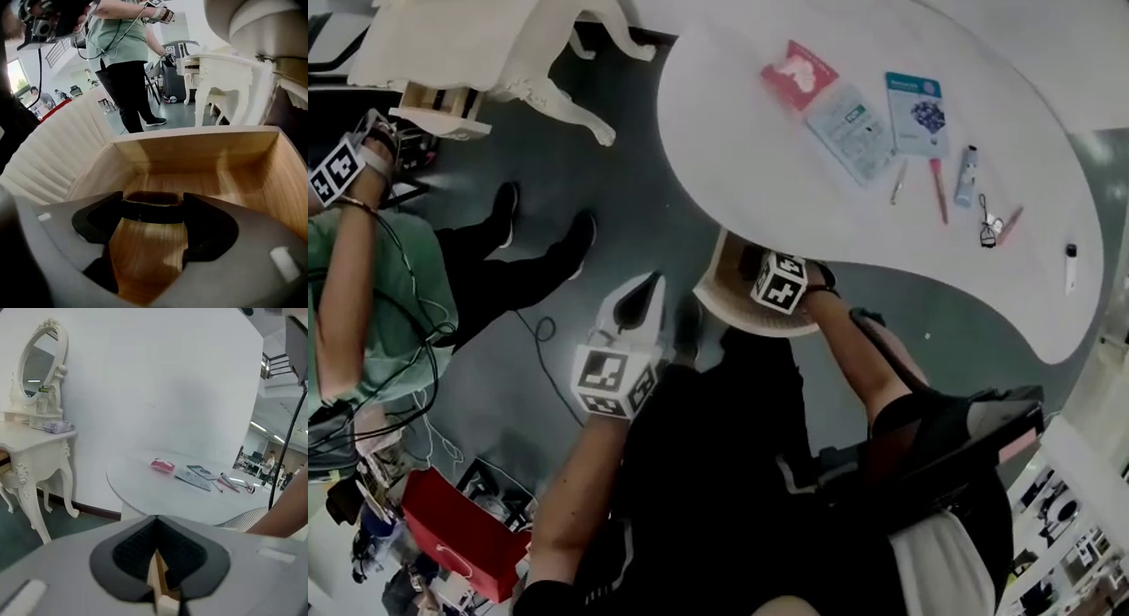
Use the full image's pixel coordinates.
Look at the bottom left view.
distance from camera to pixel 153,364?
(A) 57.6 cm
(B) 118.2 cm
A
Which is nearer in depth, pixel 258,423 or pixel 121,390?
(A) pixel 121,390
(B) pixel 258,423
A
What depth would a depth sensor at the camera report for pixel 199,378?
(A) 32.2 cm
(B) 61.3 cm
B
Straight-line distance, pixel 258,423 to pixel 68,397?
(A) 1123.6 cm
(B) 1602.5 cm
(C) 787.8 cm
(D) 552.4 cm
D
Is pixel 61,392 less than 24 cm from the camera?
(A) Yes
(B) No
B
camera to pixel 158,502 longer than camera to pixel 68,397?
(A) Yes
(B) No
B
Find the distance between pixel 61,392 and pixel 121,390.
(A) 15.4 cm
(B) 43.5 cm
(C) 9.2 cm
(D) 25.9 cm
B
